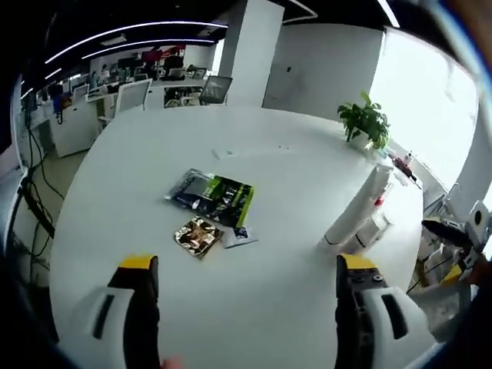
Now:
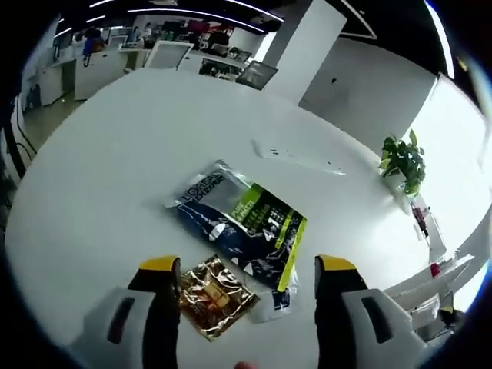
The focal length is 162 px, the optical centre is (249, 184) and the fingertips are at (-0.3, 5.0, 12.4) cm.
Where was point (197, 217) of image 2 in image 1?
[183, 199]
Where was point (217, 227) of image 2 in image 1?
[195, 202]
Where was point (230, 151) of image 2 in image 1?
[197, 161]
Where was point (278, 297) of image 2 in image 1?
[237, 231]
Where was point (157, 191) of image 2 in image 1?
[159, 193]
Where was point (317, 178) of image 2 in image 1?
[266, 160]
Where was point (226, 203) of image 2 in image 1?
[199, 189]
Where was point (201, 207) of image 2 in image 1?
[184, 195]
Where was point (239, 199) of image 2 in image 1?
[206, 186]
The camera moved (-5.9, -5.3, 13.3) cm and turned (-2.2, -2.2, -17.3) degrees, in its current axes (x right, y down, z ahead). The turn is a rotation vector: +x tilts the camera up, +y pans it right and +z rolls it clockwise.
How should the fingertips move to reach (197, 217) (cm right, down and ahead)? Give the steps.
Match in image 1: (183, 199)
Lens distortion: small
With the camera's turn undone = (183, 199) rotated by (2.2, 2.2, 17.3) degrees = (190, 174)
Parallax in y = 174 - 217 = -43 px
Pixels from centre = 174 - 184 = -10 px
Depth = (focal length * move down - pixels from centre * move ahead) / parallax = (162 * (-5.3) - (-10) * 13.3) / (-43) = (-858.6 - (-133)) / (-43) = -725.6 / (-43) = 16.9 cm
Right of the camera ≈ -5.7 cm
Down from the camera ≈ 3.6 cm
From the fingertips = (right, down, depth) - fingertips = (-5.7, 3.6, 16.9) - (-0.3, 5.0, 12.4) = (-5.4, -1.4, 4.5) cm
Would the fingertips close on that exact spot? no
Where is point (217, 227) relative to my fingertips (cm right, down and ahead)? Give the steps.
Match in image 1: (195, 202)
Lens distortion: small
With the camera's turn undone = (195, 202) rotated by (2.2, 2.2, 17.3) degrees = (200, 180)
Parallax in y = 180 - 227 = -47 px
Pixels from centre = 180 - 184 = -4 px
Depth = (focal length * move down - pixels from centre * move ahead) / parallax = (162 * (-5.3) - (-4) * 13.3) / (-47) = (-858.6 - (-53.2)) / (-47) = -805.4 / (-47) = 17.1 cm
Right of the camera ≈ -3.5 cm
Down from the camera ≈ 4.8 cm
From the fingertips = (right, down, depth) - fingertips = (-3.5, 4.8, 17.1) - (-0.3, 5.0, 12.4) = (-3.2, -0.2, 4.7) cm
Would the fingertips close on that exact spot? no
